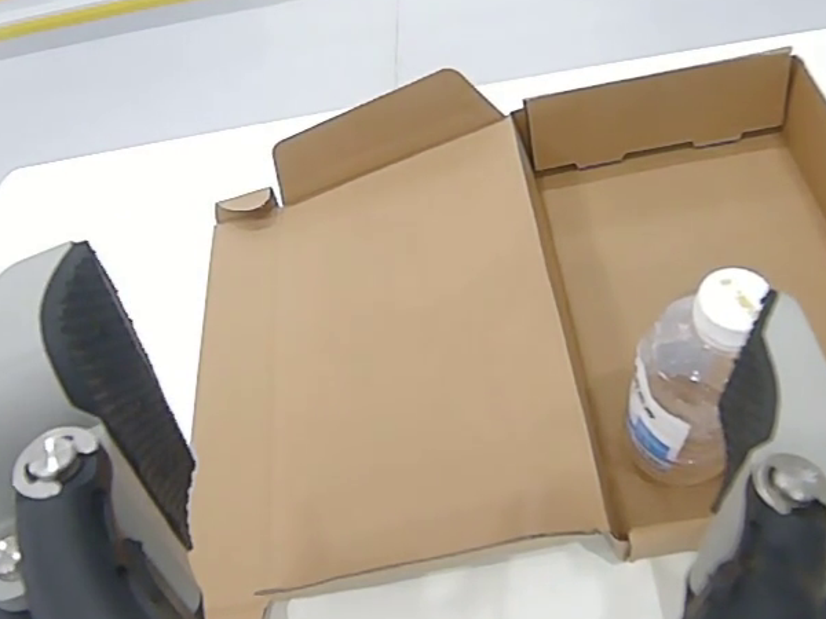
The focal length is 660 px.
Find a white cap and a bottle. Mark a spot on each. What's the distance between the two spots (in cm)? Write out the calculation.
White cap: pixel (728, 303), depth ≈ 26.6 cm
Bottle: pixel (686, 358), depth ≈ 29.5 cm
Offset in the image plane ≈ 2.7 cm
Depth offset = 29.5 − 26.6 = 2.9 cm
Straight-line distance = √(offset in the image plane² + depth offset²) = √(2.7² + 2.9²) = 4.0 cm
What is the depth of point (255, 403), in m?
0.46
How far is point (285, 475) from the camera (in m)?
0.43
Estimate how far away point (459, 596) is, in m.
0.39
